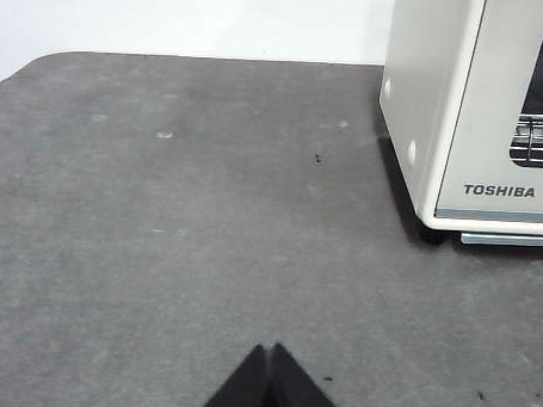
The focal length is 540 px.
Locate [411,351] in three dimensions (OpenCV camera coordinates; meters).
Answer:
(0.073, 0.078, 0.282)

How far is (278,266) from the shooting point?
34.2cm

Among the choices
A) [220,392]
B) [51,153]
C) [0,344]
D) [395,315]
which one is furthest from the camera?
[51,153]

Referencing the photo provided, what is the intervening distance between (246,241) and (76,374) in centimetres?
14.0

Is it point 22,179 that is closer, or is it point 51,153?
point 22,179

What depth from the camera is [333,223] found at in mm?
386

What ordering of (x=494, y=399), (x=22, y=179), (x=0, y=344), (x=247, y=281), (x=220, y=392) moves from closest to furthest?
1. (x=220, y=392)
2. (x=494, y=399)
3. (x=0, y=344)
4. (x=247, y=281)
5. (x=22, y=179)

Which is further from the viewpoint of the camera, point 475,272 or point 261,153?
point 261,153

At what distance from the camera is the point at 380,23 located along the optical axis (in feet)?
2.28

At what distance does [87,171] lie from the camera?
0.44 metres

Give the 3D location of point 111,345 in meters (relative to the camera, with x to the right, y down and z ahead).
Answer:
(-0.083, 0.074, 0.279)

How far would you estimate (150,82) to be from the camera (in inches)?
24.74

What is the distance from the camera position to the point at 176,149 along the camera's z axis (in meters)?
0.48

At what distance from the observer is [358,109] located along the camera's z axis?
1.900 feet

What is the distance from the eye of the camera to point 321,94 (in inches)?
24.23

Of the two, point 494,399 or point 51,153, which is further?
point 51,153

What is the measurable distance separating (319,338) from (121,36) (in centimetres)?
54.6

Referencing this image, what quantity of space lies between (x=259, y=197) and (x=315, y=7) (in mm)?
365

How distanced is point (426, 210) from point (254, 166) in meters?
0.17

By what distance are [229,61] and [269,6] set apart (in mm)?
83

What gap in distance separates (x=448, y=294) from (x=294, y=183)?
0.523 ft

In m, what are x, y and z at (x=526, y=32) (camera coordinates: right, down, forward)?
(0.127, -0.085, 0.275)

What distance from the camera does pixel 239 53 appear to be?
712 millimetres
